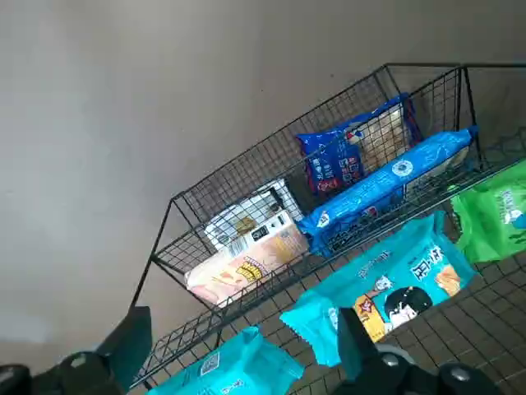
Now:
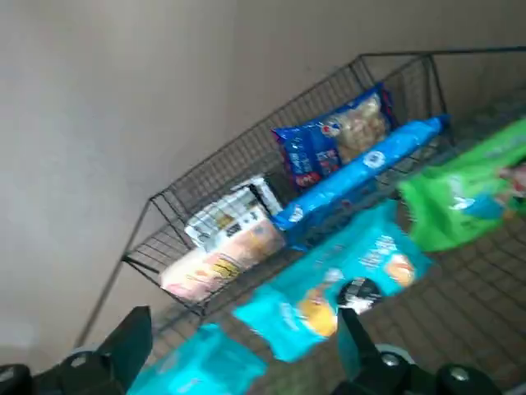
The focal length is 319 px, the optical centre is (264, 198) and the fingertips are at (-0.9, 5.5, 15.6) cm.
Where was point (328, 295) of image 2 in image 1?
[378, 302]
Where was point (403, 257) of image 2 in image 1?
[450, 268]
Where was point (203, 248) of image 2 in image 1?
[229, 250]
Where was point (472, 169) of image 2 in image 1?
[523, 183]
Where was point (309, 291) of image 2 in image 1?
[357, 298]
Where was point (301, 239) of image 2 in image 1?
[326, 246]
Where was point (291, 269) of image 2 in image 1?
[335, 275]
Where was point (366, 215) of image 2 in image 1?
[414, 224]
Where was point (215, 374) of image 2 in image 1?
[257, 376]
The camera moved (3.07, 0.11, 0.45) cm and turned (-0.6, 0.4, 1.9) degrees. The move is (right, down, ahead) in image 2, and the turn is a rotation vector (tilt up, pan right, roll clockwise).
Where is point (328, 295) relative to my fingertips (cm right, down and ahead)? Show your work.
Match in image 1: (378, 302)
Lens distortion: small
Corrected for the turn = (378, 302) rotated by (0.6, -0.4, -1.9) degrees = (378, 294)
Shift in x = 378 - 328 = 50 px
Pixels from centre = 378 - 264 = 114 px
Depth = (focal length · move right - pixels from centre · move ahead) / shift = (319 · 3.07 - 114 · 0.45) / 50 = (979.33 - 51.3) / 50 = 928.03 / 50 = 18.6 cm
Right of the camera = (x - centre x) · depth / focal length = (328 - 264) · 18.6 / 319 = 3.7 cm
Down from the camera = (y - centre y) · depth / focal length = (295 - 198) · 18.6 / 319 = 5.7 cm
Offset = (right, down, depth) - fingertips = (3.7, 5.7, 18.6) - (-0.9, 5.5, 15.6) = (4.6, 0.2, 3.0) cm
Would closing now pinch that exact spot? no
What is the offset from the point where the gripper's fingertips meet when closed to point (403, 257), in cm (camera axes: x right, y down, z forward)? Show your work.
Match in image 1: (450, 268)
Lens distortion: small
Corrected for the turn = (450, 268) rotated by (0.6, -0.4, -1.9) degrees = (449, 258)
Shift in x = 449 - 403 = 46 px
Pixels from centre = 449 - 264 = 185 px
Depth = (focal length · move right - pixels from centre · move ahead) / shift = (319 · 3.07 - 185 · 0.45) / 46 = (979.33 - 83.25) / 46 = 896.08 / 46 = 19.5 cm
Right of the camera = (x - centre x) · depth / focal length = (403 - 264) · 19.5 / 319 = 8.5 cm
Down from the camera = (y - centre y) · depth / focal length = (257 - 198) · 19.5 / 319 = 3.6 cm
Offset = (right, down, depth) - fingertips = (8.5, 3.6, 19.5) - (-0.9, 5.5, 15.6) = (9.4, -1.9, 3.9) cm
Would closing now pinch that exact spot? no
